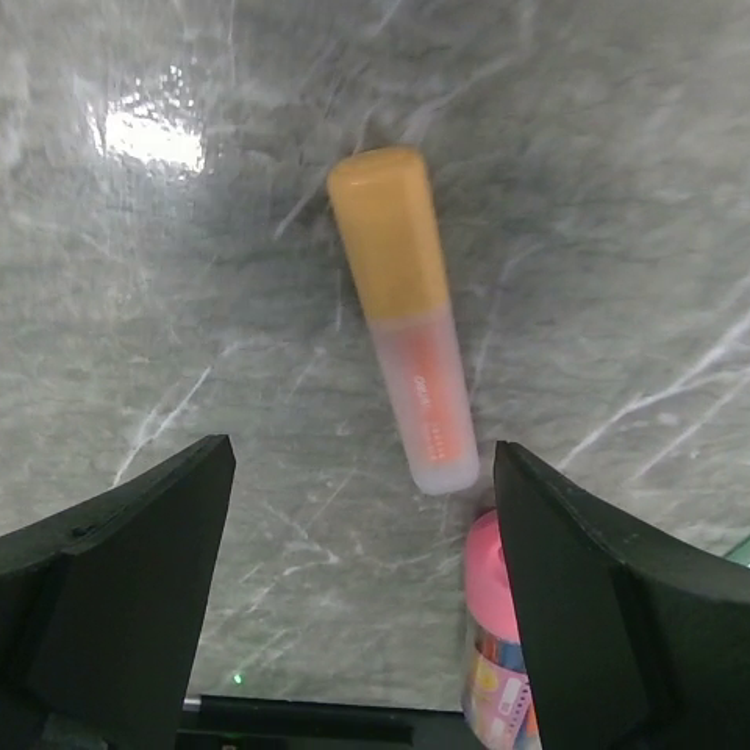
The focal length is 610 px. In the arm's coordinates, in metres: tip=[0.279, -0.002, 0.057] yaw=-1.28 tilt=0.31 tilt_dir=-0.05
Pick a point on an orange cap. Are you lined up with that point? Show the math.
Orange cap: pixel (380, 188)
Where the gripper would land: (353, 348)
Error right in the picture ≈ 0.007 m
Error up in the picture ≈ 0.056 m
Picture right, in the arm's axes = (cos(yaw), sin(yaw)) = (cos(-1.28), sin(-1.28)) = (0.287, -0.958)
Picture up, in the arm's axes = (-sin(yaw), cos(yaw)) = (0.958, 0.287)
Move = error right · picture right + error up · picture up = 0.007 · (0.287, -0.958) + 0.056 · (0.958, 0.287) = (0.056, 0.009) m
Goal = tip + move = (0.279, -0.002) + (0.056, 0.009) = (0.335, 0.007) m
Length of the move = √(0.056² + 0.009²) = 0.057 m
Lined up (within 0.02 m)? 0.057 ≥ 0.02, so no
